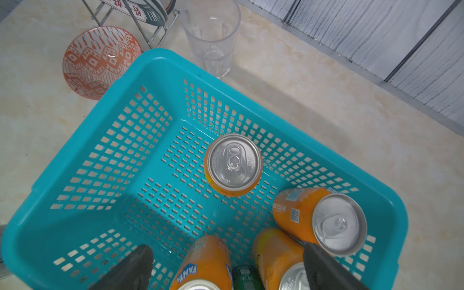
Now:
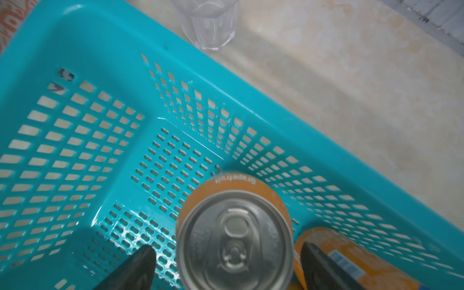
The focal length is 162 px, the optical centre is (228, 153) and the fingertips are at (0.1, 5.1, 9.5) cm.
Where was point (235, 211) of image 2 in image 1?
[234, 144]
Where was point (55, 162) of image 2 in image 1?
[126, 139]
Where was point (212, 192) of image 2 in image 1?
[222, 138]
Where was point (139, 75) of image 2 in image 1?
[176, 91]
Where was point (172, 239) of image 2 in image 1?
[188, 202]
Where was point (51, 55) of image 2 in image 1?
[140, 79]
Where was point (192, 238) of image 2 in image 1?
[213, 157]
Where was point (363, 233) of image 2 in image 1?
[312, 182]
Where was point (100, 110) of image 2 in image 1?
[152, 111]
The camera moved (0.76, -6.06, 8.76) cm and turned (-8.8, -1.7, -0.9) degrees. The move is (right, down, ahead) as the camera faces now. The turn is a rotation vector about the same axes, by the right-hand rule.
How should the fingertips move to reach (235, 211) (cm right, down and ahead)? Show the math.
In image 1: (234, 144)
Lens distortion: small
Corrected for the turn = (234, 144) rotated by (8.8, 1.7, 0.9) degrees = (239, 119)
Disparity in y = 119 - 211 = -92 px
Pixels from centre = 119 - 153 = -34 px
Depth = (focal length × move down - pixels from centre × move ahead) / disparity = (162 × (-6.06) - (-34) × 8.76) / (-92) = (-981.72 - (-297.84)) / (-92) = -683.88 / (-92) = 7.4 cm
Right of the camera ≈ 0.3 cm
Down from the camera ≈ 2.5 cm
From the fingertips = (right, down, depth) - fingertips = (0.3, 2.5, 7.4) - (0.1, 5.1, 9.5) = (0.2, -2.6, -2.1) cm
Is that point where the fingertips would close? no
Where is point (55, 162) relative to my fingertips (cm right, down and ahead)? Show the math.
In image 1: (126, 139)
Lens distortion: small
Corrected for the turn = (126, 139) rotated by (8.8, 1.7, 0.9) degrees = (130, 112)
Disparity in x = 130 - 55 = 75 px
Pixels from centre = 130 - 228 = -98 px
Depth = (focal length × move right - pixels from centre × move ahead) / disparity = (162 × 0.76 - (-98) × 8.76) / 75 = (123.12 - (-858.48)) / 75 = 981.6 / 75 = 13.1 cm
Right of the camera = (x - centre x) × depth / focal length = (55 - 228) × 13.1 / 162 = -14.0 cm
Down from the camera = (y - centre y) × depth / focal length = (162 - 153) × 13.1 / 162 = 0.7 cm
From the fingertips = (right, down, depth) - fingertips = (-14.0, 0.7, 13.1) - (0.1, 5.1, 9.5) = (-14.1, -4.4, 3.6) cm
Is that point where the fingertips would close? no
